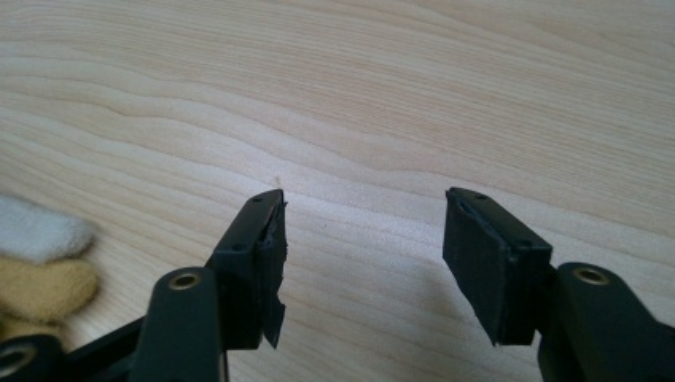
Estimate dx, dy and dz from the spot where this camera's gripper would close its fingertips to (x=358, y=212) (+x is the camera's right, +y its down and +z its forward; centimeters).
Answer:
(0.0, 0.0, 2.3)

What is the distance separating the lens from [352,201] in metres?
0.138

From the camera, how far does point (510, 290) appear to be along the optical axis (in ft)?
0.227

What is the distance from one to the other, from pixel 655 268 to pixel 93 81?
26.9 centimetres

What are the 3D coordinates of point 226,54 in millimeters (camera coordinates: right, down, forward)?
(-61, -77, 192)

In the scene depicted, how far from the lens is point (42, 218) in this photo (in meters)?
0.146

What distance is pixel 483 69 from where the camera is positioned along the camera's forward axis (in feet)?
0.549

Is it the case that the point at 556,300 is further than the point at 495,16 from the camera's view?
No

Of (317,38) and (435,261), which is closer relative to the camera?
(435,261)

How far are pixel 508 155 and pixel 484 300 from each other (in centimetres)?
8.4

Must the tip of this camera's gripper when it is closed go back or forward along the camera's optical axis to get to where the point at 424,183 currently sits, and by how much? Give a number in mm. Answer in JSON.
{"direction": "forward", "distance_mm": 26}

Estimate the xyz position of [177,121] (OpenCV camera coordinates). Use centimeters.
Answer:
(-7.8, -3.5, 16.9)

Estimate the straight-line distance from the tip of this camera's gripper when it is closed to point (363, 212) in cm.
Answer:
2.2

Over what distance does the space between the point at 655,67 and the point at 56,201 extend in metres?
0.276

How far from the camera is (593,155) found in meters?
0.138

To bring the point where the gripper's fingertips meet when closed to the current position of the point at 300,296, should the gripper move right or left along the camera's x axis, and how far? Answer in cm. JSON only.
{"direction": "left", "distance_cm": 2.2}

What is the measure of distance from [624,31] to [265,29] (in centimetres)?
18.8

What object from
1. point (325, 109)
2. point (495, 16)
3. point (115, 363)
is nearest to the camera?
point (115, 363)

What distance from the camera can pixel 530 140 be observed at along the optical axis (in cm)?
14.4

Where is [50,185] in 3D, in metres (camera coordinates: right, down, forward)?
(-0.130, -0.003, 0.156)

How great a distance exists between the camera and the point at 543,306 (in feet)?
0.226

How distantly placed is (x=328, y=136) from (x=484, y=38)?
3.92 inches

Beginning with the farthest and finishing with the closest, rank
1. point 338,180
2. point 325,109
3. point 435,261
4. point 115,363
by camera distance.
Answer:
point 325,109, point 338,180, point 435,261, point 115,363

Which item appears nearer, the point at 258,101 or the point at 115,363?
the point at 115,363

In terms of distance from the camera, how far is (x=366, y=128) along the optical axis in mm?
156

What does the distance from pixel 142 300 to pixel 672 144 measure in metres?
0.214

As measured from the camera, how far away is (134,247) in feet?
0.446
